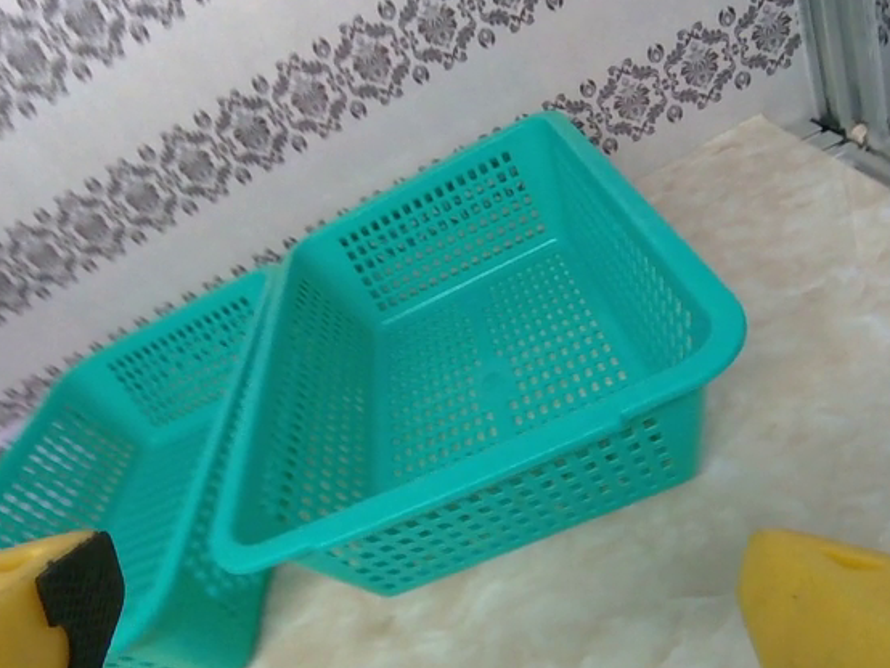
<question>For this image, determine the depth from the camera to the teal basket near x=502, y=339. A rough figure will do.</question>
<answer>49 cm, roughly.</answer>
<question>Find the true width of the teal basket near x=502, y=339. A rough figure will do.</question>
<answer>The teal basket near x=502, y=339: about 26 cm.</answer>
